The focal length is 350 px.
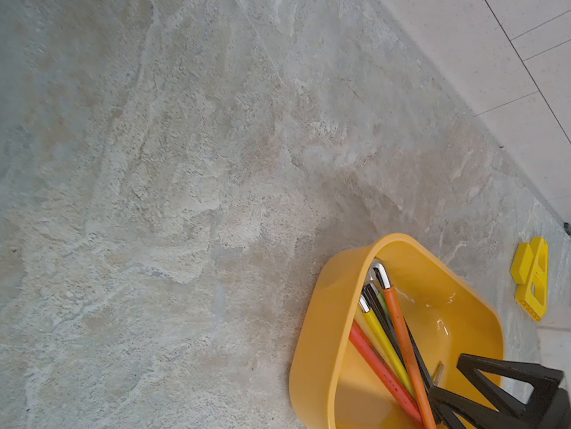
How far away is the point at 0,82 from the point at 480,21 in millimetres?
431

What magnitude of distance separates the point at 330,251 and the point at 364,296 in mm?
53

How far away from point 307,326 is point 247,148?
13.5 centimetres

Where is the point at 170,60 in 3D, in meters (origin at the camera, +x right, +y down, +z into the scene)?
(-0.072, -0.091, 0.243)

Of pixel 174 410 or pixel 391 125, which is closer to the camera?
pixel 174 410

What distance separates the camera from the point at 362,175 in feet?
1.107

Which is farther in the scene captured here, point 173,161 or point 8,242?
point 173,161

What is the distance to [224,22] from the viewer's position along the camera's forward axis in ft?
0.885

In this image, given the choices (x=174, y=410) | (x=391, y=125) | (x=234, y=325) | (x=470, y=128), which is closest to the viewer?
(x=174, y=410)

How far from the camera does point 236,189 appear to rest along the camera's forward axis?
0.852 ft

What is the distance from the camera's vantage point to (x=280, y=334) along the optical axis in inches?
10.48

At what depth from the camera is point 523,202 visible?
56.3 centimetres

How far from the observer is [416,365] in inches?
12.68

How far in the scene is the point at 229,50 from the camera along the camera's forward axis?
0.269 metres

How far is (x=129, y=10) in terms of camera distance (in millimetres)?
234

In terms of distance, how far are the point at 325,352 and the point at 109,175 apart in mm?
167

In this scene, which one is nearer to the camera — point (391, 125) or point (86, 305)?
point (86, 305)

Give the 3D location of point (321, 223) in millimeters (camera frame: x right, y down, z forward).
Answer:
(32, 9, 301)

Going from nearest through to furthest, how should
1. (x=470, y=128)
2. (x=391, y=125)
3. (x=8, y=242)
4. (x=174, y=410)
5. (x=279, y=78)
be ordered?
1. (x=8, y=242)
2. (x=174, y=410)
3. (x=279, y=78)
4. (x=391, y=125)
5. (x=470, y=128)

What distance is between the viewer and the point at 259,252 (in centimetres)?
26.4

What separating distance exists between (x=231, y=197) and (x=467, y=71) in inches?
14.84

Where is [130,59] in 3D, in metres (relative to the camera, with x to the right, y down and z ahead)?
(-0.091, -0.086, 0.230)

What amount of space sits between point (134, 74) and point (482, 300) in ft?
1.124
